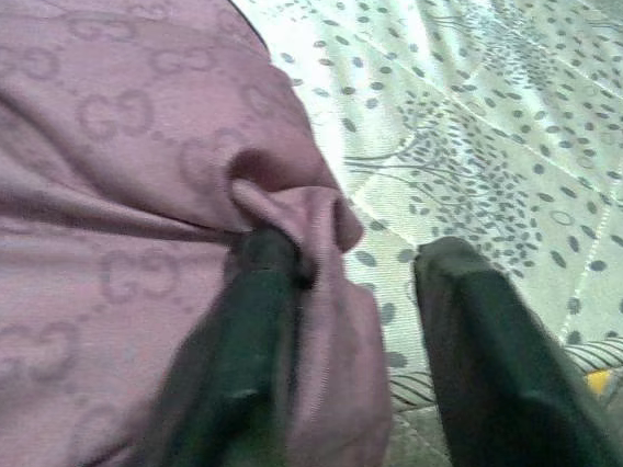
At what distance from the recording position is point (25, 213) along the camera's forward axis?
0.322ft

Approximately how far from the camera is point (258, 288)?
0.075 meters

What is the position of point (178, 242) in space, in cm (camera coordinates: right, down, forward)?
(-3.1, 0.2, 10.4)

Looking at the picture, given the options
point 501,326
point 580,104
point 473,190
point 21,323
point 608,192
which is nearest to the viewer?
point 501,326

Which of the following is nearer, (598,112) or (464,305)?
(464,305)

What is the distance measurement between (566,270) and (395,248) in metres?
0.082

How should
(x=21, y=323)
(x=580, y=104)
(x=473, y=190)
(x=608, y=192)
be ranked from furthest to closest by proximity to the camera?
(x=580, y=104)
(x=608, y=192)
(x=473, y=190)
(x=21, y=323)

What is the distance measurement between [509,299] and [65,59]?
115mm

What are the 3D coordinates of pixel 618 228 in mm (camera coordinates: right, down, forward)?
(150, -2, 214)

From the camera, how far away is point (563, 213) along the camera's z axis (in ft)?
0.687

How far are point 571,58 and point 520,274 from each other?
19.8 cm

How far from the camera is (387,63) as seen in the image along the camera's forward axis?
0.235 metres

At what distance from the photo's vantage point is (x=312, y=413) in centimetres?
8.5

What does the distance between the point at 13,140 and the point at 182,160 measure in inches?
1.53

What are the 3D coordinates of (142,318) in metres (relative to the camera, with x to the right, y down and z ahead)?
(-0.035, 0.018, 0.093)

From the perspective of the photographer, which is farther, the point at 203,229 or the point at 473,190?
the point at 473,190

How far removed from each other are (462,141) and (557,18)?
18.8cm

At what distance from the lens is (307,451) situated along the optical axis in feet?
0.281

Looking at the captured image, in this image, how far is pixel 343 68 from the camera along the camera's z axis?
0.222 metres

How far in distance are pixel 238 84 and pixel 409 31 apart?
174mm

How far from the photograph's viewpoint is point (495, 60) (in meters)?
0.268

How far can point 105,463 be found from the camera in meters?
0.080

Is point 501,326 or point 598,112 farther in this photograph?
point 598,112
